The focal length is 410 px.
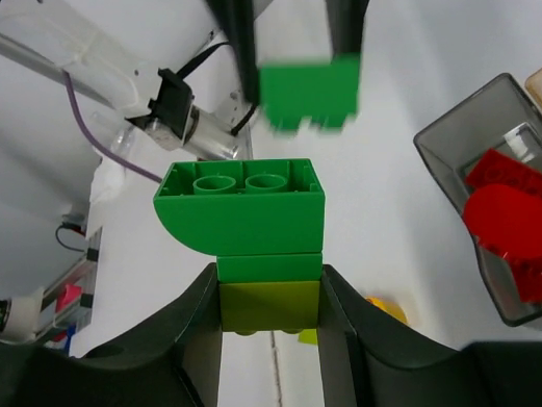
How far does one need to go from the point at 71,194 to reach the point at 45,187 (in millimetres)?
75

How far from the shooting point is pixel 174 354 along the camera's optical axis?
75 mm

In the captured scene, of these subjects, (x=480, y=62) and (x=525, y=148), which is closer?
(x=525, y=148)

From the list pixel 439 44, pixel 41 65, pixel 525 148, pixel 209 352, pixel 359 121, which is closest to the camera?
pixel 209 352

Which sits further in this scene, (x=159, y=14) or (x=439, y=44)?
(x=159, y=14)

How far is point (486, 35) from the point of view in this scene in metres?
0.38

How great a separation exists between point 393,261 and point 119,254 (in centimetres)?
63.1

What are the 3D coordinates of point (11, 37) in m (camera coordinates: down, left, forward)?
(-0.166, 0.260, 0.416)

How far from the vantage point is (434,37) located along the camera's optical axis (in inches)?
16.81

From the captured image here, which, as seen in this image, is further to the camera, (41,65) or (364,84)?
(41,65)

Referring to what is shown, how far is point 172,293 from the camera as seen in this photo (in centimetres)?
63.8

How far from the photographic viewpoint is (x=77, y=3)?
78.9 centimetres

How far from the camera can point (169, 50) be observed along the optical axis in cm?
90.1

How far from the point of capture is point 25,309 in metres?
1.03

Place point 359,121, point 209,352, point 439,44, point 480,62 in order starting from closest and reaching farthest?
point 209,352
point 480,62
point 439,44
point 359,121

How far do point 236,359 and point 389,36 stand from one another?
419mm

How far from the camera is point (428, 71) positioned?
419 millimetres

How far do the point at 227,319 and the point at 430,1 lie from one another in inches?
17.69

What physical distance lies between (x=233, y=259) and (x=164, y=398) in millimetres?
58

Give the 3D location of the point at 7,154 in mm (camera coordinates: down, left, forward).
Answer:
(-133, 718, 1123)

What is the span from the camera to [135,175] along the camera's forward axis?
2.978 ft

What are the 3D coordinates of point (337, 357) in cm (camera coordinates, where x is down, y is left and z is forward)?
(3.8, -1.7, 10.0)

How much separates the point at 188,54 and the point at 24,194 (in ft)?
2.41
